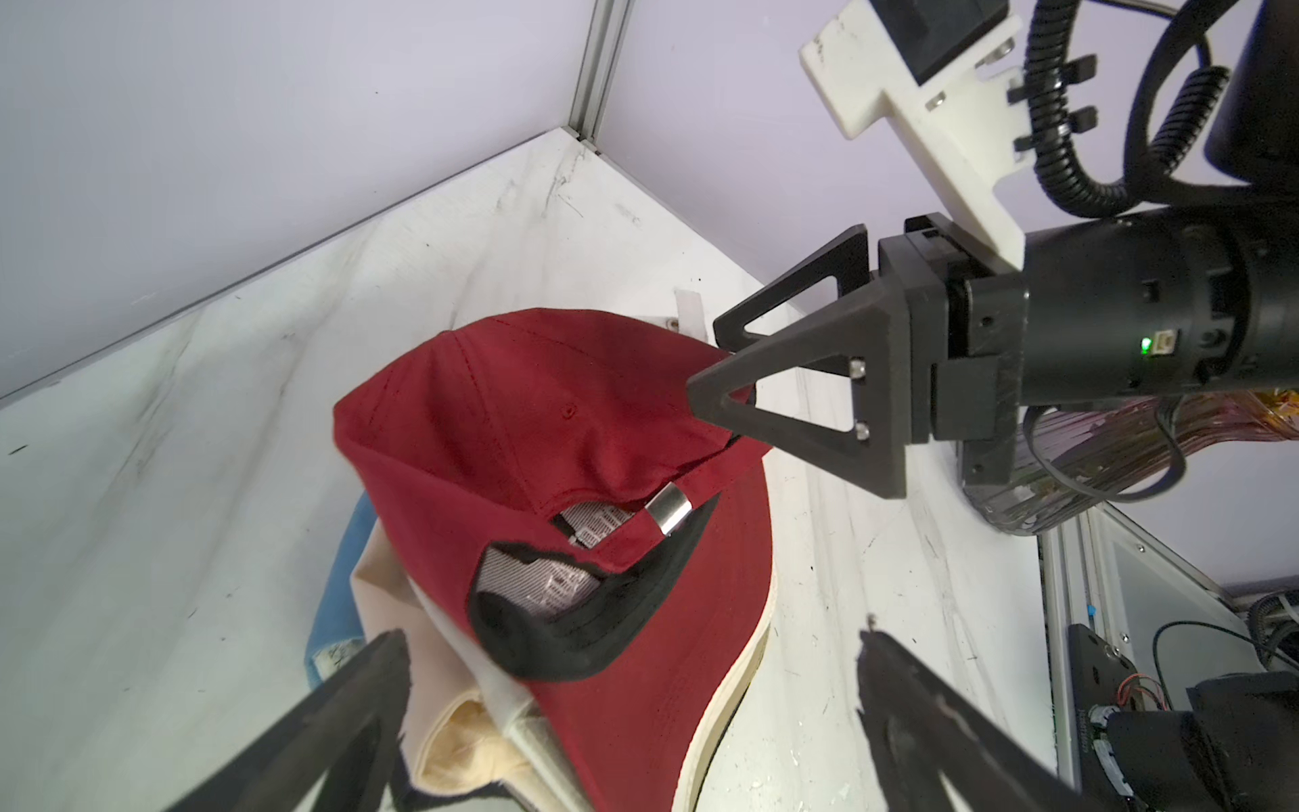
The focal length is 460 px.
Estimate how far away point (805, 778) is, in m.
0.296
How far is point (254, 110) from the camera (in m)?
0.283
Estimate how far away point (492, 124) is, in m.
0.479
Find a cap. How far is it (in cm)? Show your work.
Position in the image: (575, 517)
Opposite edges: (485, 319), (708, 717)
Size in the image = √((708 − 485)² + (717 − 319)²) = 456 px
Real size ≈ 22.2 cm
Depth = focal length × real size / size in the image = 460 × 22.2 / 456 = 22.4 cm
